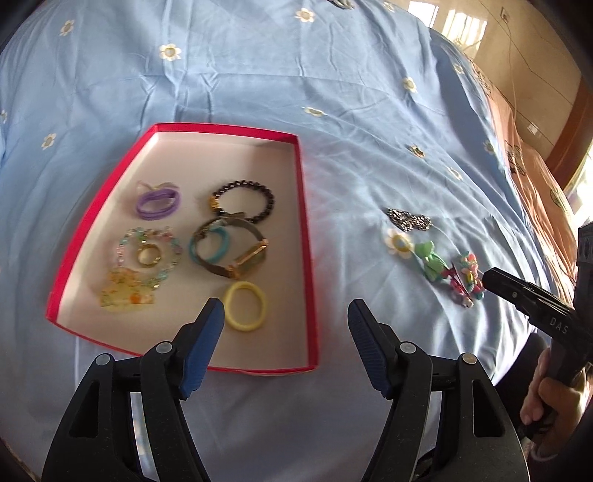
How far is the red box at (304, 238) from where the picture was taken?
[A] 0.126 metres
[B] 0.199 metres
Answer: B
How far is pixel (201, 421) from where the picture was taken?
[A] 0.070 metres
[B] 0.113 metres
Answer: B
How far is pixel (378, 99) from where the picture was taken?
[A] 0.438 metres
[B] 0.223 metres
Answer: A
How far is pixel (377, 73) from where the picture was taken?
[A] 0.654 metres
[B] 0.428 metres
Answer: B
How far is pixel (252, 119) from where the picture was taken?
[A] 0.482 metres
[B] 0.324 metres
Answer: B
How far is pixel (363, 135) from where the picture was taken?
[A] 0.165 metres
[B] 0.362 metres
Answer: B
